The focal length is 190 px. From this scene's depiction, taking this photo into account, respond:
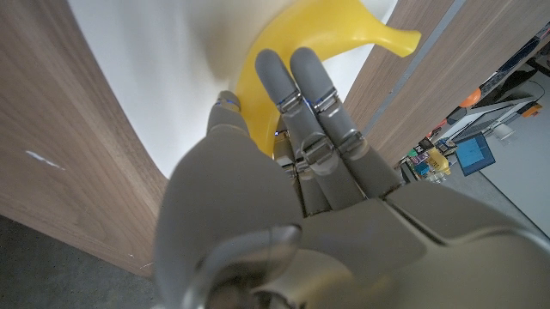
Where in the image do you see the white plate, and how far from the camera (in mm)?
[155,77], 129 mm

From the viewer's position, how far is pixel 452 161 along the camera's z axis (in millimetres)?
1574

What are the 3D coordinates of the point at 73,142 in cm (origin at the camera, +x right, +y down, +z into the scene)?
(-16.7, -1.6, 15.7)

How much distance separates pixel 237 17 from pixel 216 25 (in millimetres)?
14

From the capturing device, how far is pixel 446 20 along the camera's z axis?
0.216 meters

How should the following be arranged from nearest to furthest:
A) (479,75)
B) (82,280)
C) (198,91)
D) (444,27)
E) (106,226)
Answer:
(198,91)
(444,27)
(106,226)
(479,75)
(82,280)

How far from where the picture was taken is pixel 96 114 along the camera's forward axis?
0.147 meters

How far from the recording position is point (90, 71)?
0.414 ft

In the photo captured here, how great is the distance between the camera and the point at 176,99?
15.1 cm

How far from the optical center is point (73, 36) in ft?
0.363

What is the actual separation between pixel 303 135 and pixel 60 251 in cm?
127.4

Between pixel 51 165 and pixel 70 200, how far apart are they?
56 millimetres

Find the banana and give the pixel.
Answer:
[320, 32]

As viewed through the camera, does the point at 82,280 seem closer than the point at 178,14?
No

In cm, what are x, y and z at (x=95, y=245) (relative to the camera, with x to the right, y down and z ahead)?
(-27.1, 11.2, 28.6)

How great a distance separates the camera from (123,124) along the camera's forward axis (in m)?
0.162

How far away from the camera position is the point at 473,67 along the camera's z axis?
32.4 cm

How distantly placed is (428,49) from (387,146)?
234 mm

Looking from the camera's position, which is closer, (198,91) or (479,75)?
(198,91)
